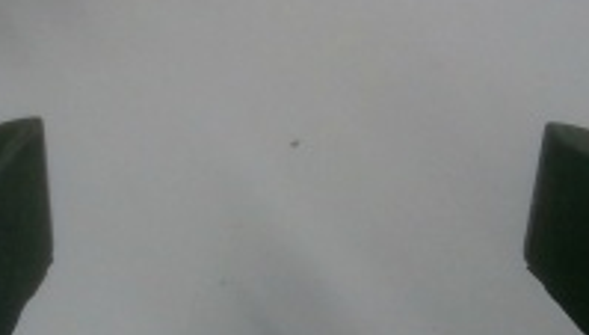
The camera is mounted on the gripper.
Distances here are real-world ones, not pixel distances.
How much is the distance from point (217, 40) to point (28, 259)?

0.167 metres

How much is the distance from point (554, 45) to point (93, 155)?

0.169 metres

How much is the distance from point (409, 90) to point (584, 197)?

0.141 metres

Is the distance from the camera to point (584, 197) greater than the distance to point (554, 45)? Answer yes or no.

no

